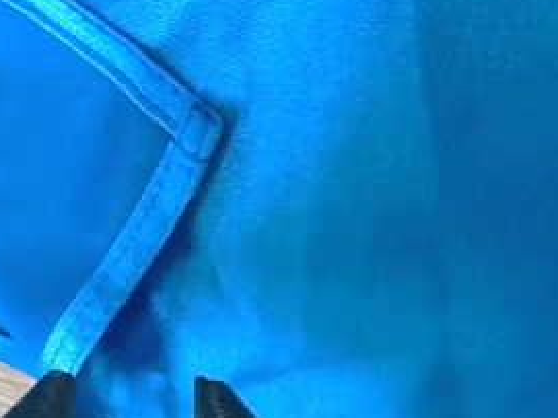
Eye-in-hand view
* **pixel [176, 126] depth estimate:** 6 in
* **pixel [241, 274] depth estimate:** 6 in
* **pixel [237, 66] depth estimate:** 6 in
